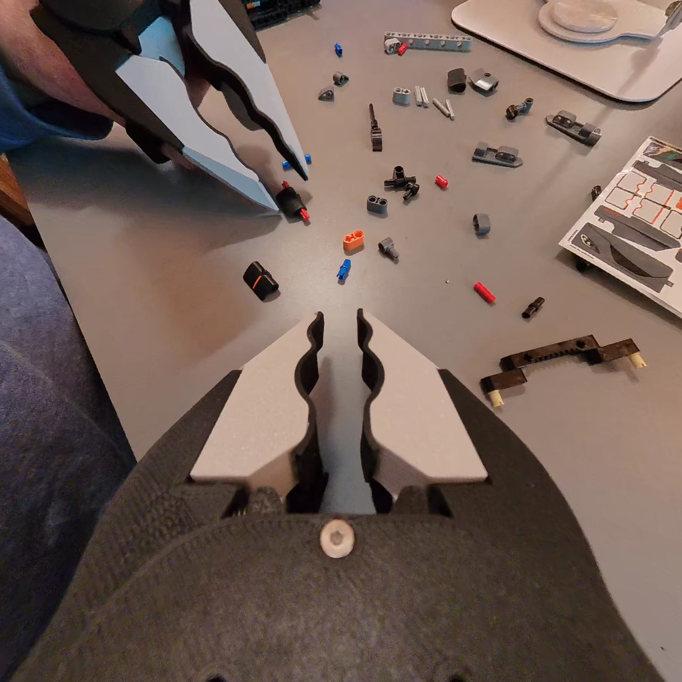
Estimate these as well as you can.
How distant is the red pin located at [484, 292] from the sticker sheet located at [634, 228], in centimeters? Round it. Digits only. 12
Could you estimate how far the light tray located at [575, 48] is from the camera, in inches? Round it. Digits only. 11
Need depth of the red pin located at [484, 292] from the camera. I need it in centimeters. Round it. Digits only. 18
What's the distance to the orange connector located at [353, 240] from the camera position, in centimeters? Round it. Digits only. 19
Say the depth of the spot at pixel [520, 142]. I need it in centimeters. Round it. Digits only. 24
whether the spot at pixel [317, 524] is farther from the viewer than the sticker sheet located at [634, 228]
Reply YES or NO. NO
